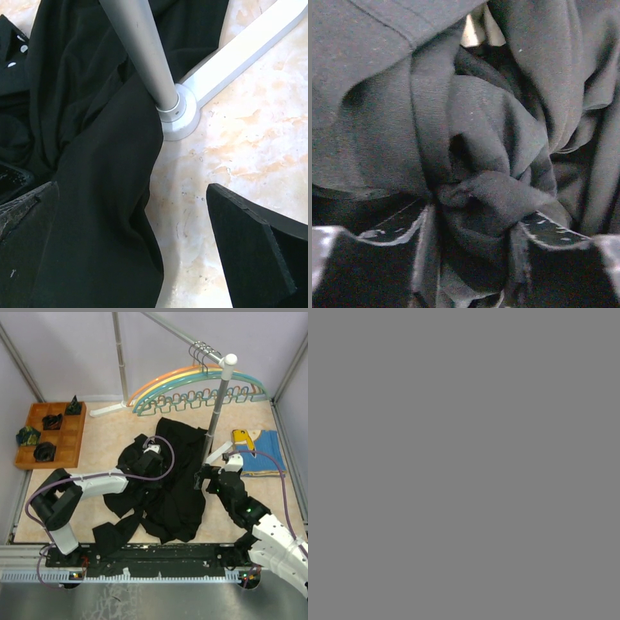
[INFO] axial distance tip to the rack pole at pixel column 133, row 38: 6.6 cm
